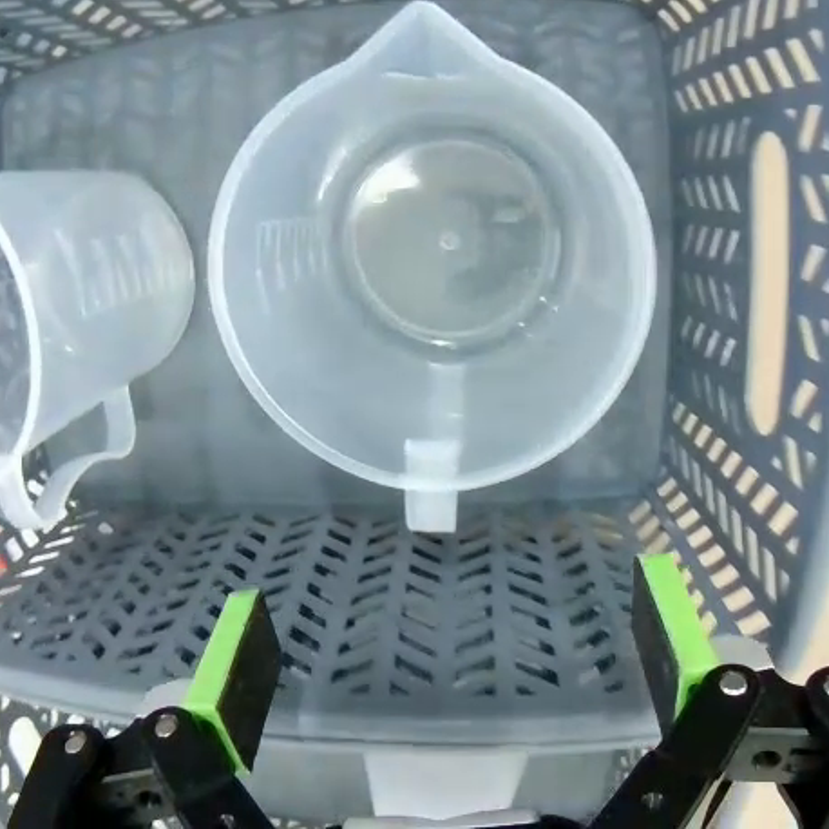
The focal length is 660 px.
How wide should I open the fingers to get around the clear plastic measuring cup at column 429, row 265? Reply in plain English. The clear plastic measuring cup at column 429, row 265 is roughly 9.5cm across.
